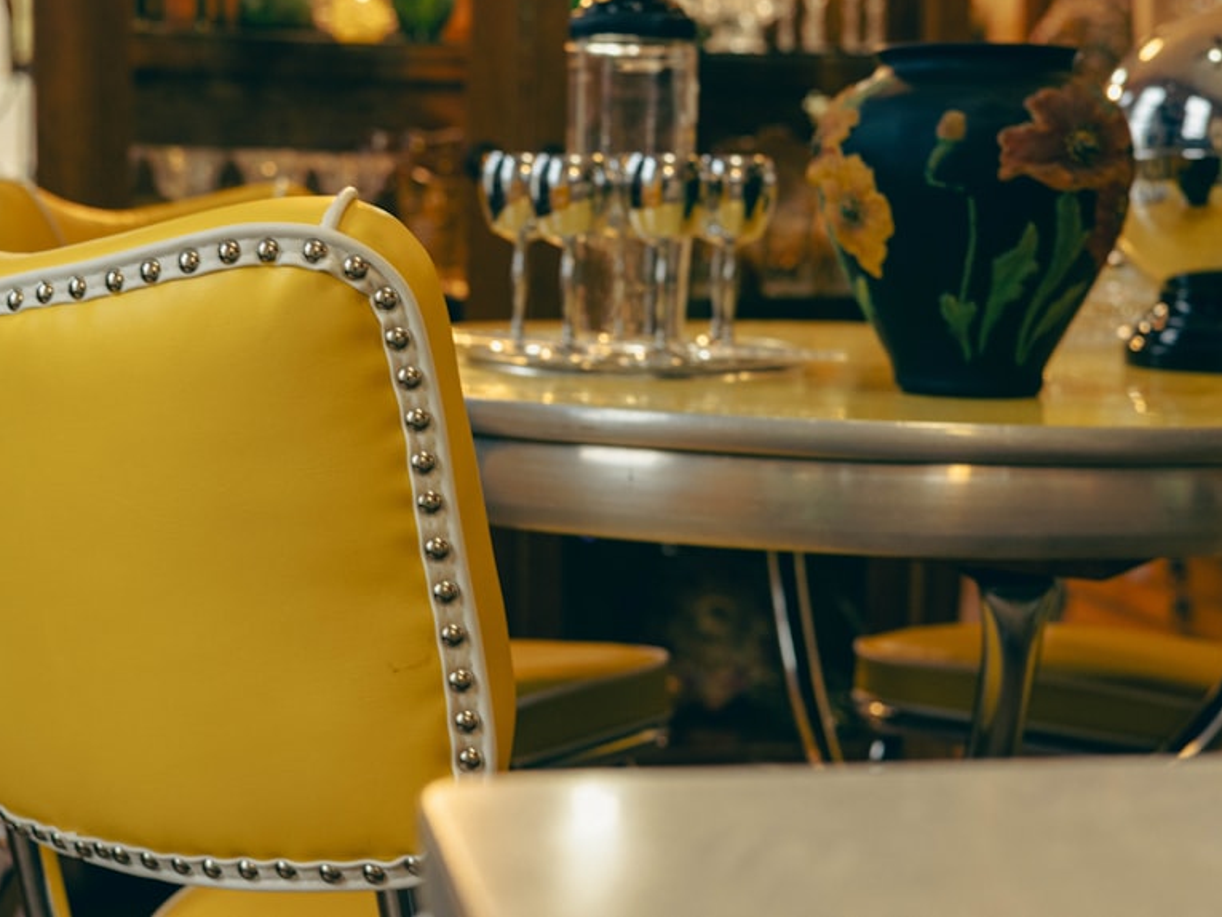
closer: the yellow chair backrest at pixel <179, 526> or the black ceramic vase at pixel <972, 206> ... the yellow chair backrest
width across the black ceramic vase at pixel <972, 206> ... 0.2 m
